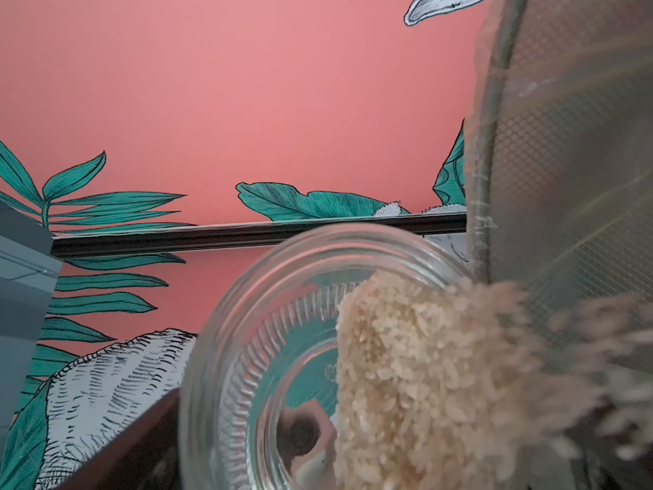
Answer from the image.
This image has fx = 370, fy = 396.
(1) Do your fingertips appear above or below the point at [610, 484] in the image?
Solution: above
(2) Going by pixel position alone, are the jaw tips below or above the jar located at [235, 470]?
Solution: above
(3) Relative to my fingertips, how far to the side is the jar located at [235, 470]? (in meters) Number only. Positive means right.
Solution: -0.034
